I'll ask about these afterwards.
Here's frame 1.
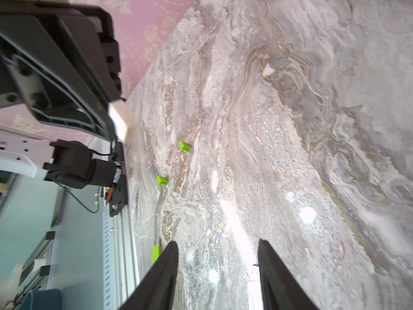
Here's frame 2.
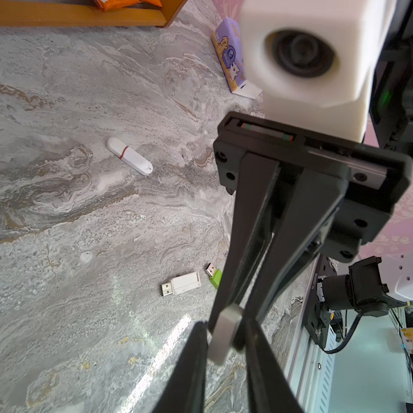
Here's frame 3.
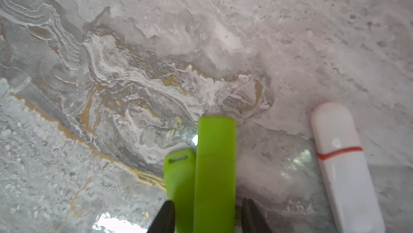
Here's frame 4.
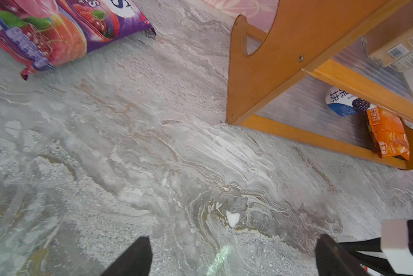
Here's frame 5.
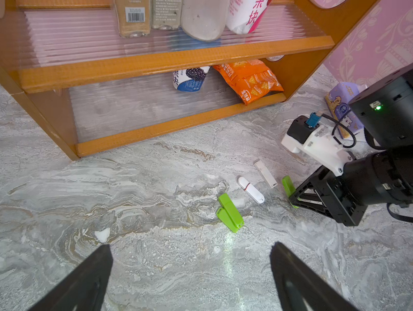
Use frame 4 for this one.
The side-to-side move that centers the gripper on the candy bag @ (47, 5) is 19cm left.
